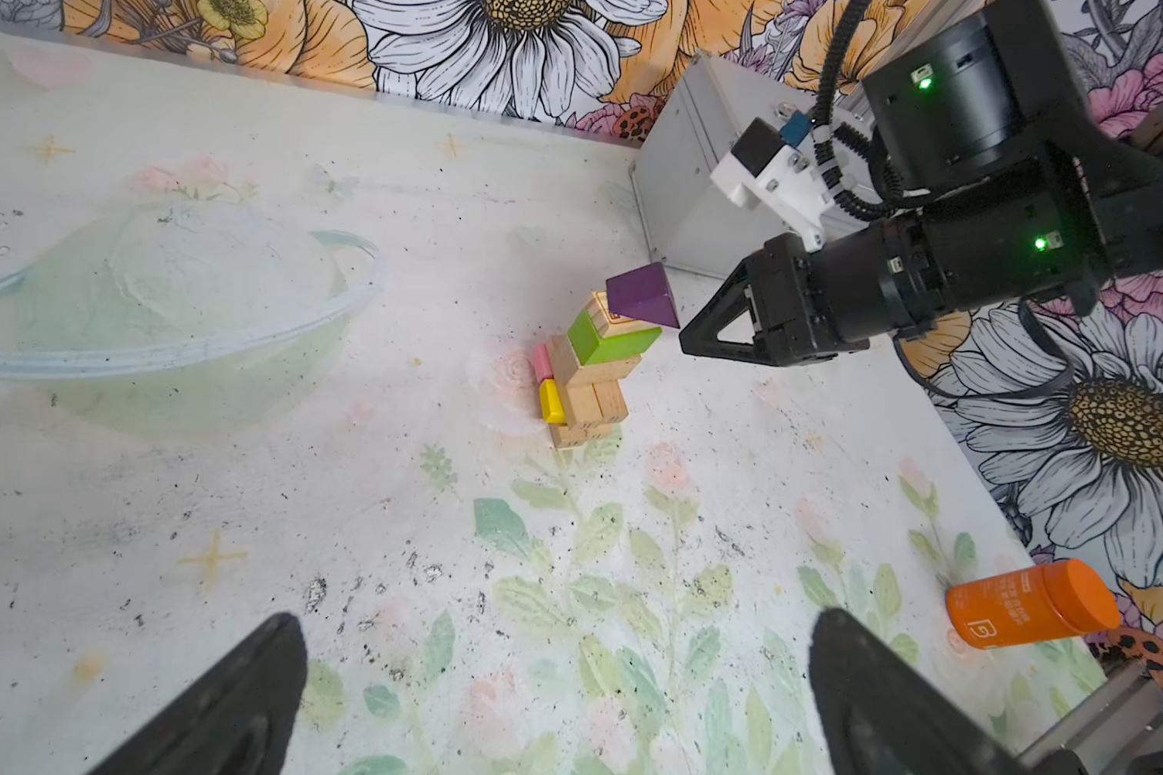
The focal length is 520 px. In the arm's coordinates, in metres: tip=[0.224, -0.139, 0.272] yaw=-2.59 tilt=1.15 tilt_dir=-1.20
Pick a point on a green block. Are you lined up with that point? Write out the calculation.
Green block: at (605, 349)
Spot straight below the gripper: (377, 733)
Error right in the image ~ 0.107 m
Error up in the image ~ 0.209 m
Image right, in the arm's axes = (cos(yaw), sin(yaw)) = (cos(-2.59), sin(-2.59)) = (-0.852, -0.524)
Image up, in the arm's axes = (-sin(yaw), cos(yaw)) = (0.524, -0.852)
Move = error right * image right + error up * image up = 0.107 * (-0.852, -0.524) + 0.209 * (0.524, -0.852) = (0.018, -0.234) m
New position = tip + move = (0.224, -0.139) + (0.018, -0.234) = (0.242, -0.373) m
Distance to move = sqrt(0.018**2 + (-0.234)**2) = 0.235 m
Lined up (within 0.02 m)? 0.235 >= 0.02, so no
